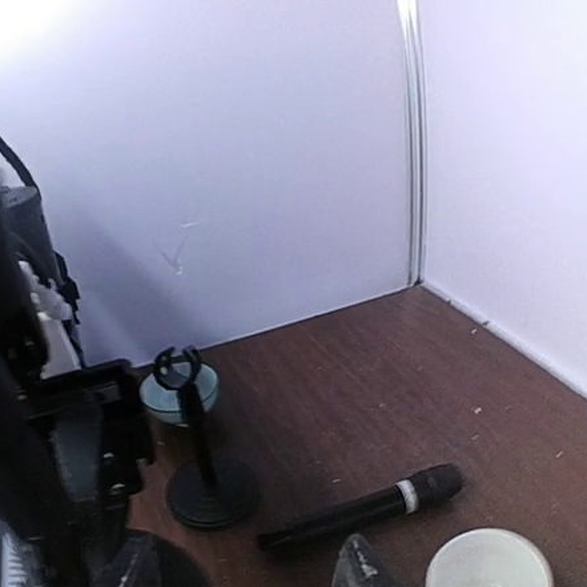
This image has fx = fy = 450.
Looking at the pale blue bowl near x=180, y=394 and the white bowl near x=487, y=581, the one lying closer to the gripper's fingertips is the pale blue bowl.
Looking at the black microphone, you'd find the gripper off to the left in this shot.
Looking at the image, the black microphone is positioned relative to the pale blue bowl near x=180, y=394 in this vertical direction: down.
